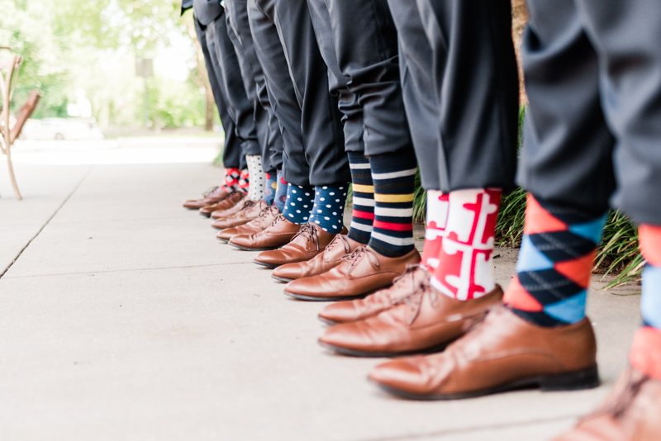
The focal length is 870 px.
[request] width of the brown leather dress shoe at (498, 361)? Measure in mm. A rough figure will do.
[reply] 104
[request] how far away is the navy blue polka dot sock at (330, 207) from the camera in this shot
Measure in mm. A rough figure will do.
[reply] 1833
[request] If you stretched a string from the gray dress pants at (226, 120) straight to the brown leather dress shoe at (498, 361), how long would it be? Measure in mm. A rough figure will do.
[reply] 2037
[request] What's the z-distance of the colorful sock at (554, 265) from the camera? Measure in mm. A rough figure will do.
[reply] 1096
[request] Measure the brown leather dress shoe at (498, 361) for me, longest side. Measure in mm. A rough figure will do.
[reply] 289
[request] how long is the shoe sole at (525, 383) actually, not in the image
Measure in mm. A rough figure will do.
[reply] 291
